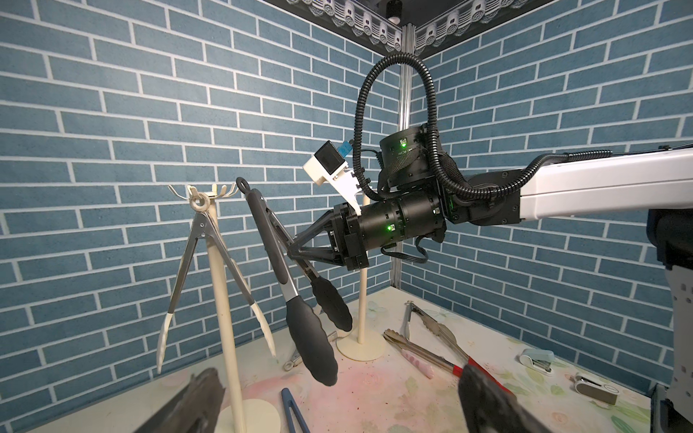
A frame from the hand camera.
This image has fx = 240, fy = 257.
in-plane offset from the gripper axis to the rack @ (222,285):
0.166 m left and 0.131 m down
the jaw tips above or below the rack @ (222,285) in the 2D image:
below
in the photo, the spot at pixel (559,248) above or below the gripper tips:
above
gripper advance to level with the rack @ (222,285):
0.214 m
